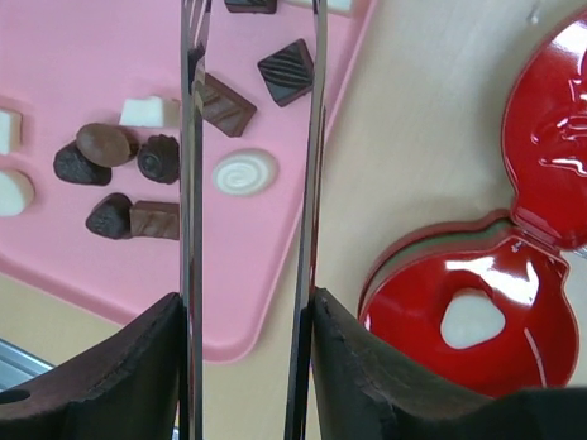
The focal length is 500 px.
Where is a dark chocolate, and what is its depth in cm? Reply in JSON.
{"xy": [109, 219], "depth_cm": 30.3}
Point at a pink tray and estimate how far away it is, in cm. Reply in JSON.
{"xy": [74, 42], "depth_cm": 28.7}
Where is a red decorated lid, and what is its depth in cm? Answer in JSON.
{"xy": [585, 128], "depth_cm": 22.2}
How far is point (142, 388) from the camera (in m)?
0.086
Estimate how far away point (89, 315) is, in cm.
35.8
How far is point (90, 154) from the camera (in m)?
0.288
